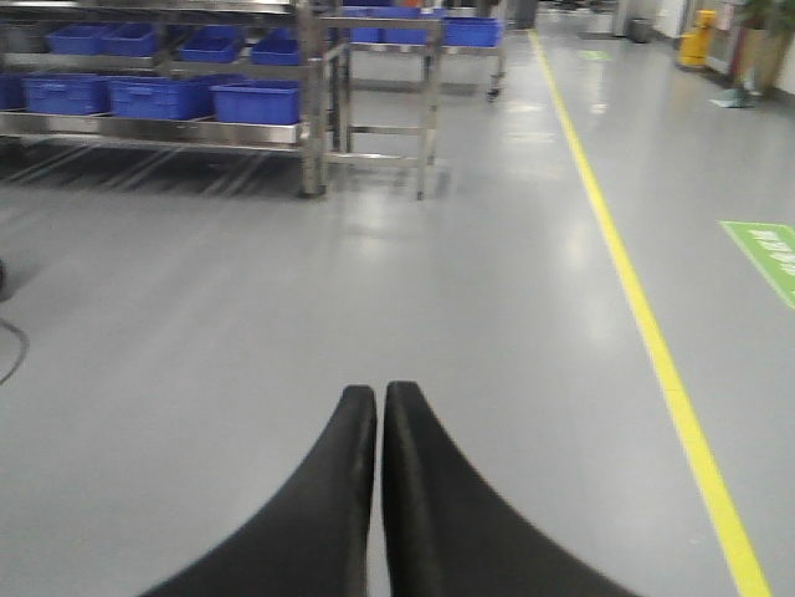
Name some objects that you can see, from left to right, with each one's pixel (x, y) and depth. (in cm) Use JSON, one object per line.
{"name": "blue plastic bin", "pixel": [70, 93], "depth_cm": 273.4}
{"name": "blue plastic bin", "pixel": [137, 97], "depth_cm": 266.8}
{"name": "blue plastic bin", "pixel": [255, 102], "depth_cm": 261.9}
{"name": "yellow object", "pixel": [740, 559], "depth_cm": 116.8}

